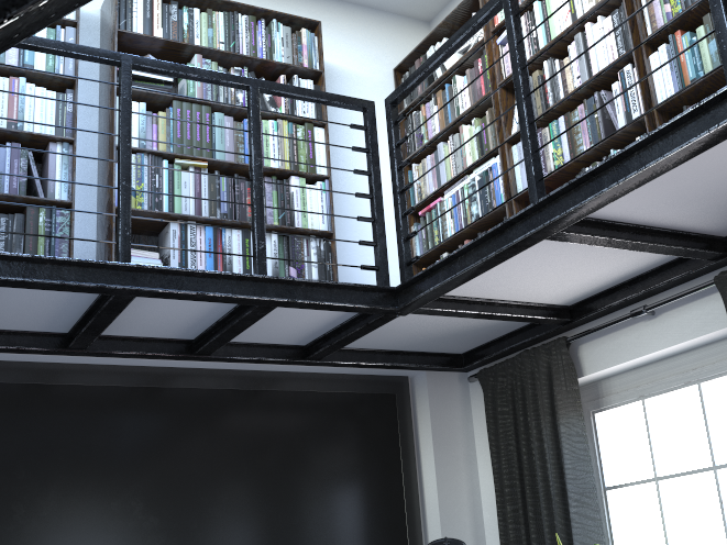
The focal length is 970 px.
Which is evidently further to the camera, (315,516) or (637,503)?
(315,516)

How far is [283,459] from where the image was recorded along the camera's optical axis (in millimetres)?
4544

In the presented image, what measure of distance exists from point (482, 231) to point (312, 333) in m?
0.98

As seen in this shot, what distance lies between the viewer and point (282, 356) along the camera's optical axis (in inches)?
178

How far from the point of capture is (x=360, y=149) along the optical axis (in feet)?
13.2

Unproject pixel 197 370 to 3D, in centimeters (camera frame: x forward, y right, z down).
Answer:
(448, -76, 45)

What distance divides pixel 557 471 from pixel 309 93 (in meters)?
1.91

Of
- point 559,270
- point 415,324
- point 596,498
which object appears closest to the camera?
point 559,270

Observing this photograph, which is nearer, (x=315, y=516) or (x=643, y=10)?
(x=643, y=10)

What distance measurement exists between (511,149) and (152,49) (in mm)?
1728

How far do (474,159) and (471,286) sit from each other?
1016mm

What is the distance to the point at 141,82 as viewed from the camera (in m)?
4.36

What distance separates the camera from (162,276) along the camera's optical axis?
3.43 meters

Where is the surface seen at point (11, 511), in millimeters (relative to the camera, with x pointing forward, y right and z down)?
(3940, -1401, 953)

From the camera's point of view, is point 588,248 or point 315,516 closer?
point 588,248

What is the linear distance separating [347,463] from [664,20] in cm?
247

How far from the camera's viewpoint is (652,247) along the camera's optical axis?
11.0 ft

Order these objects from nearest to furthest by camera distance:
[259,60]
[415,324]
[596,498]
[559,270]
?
[559,270]
[596,498]
[415,324]
[259,60]

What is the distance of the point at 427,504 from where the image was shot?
4.80 metres

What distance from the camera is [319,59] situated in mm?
4884

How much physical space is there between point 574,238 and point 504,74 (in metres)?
1.55

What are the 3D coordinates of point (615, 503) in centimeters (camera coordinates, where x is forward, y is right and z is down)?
(420, 109, 100)

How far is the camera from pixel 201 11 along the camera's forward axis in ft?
15.6
